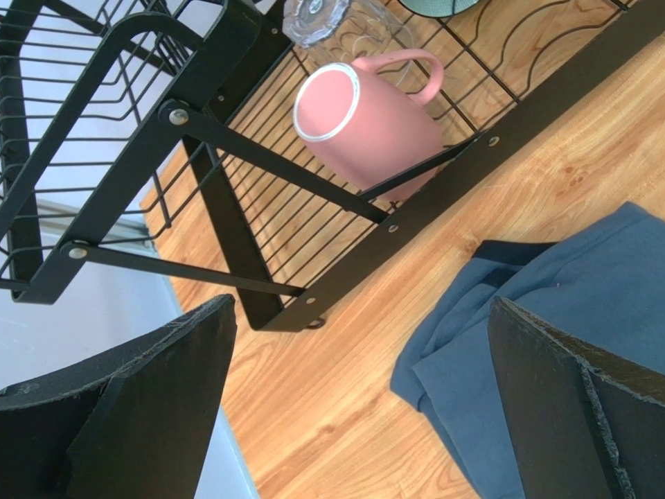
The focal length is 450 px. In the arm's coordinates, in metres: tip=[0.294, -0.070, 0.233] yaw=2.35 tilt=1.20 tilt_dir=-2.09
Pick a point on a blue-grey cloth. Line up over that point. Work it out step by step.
Blue-grey cloth: at (598, 283)
Spot straight below the gripper: (540, 341)
Offset right in the image ~ 0.047 m
Offset up in the image ~ 0.032 m
Image right, in the arm's axes = (cos(yaw), sin(yaw)) = (cos(2.35), sin(2.35)) = (-0.703, 0.711)
Image up, in the arm's axes = (-sin(yaw), cos(yaw)) = (-0.711, -0.703)
Move = offset right * image right + offset up * image up = 0.047 * (-0.703, 0.711) + 0.032 * (-0.711, -0.703) = (-0.056, 0.011) m
Goal = tip + move = (0.294, -0.070) + (-0.056, 0.011) = (0.238, -0.059) m
Distance to move = sqrt((-0.056)**2 + 0.011**2) = 0.057 m
Lined up already (within 0.02 m)? 0.057 >= 0.02, so no
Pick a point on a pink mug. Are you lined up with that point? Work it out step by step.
Pink mug: at (368, 130)
Spot straight below the gripper: (540, 341)
Offset right in the image ~ -0.070 m
Offset up in the image ~ 0.137 m
Image right, in the arm's axes = (cos(yaw), sin(yaw)) = (cos(2.35), sin(2.35)) = (-0.703, 0.711)
Image up, in the arm's axes = (-sin(yaw), cos(yaw)) = (-0.711, -0.703)
Move = offset right * image right + offset up * image up = -0.070 * (-0.703, 0.711) + 0.137 * (-0.711, -0.703) = (-0.048, -0.146) m
Goal = tip + move = (0.294, -0.070) + (-0.048, -0.146) = (0.246, -0.216) m
Distance to move = sqrt((-0.048)**2 + (-0.146)**2) = 0.154 m
Lined up (within 0.02 m)? 0.154 >= 0.02, so no
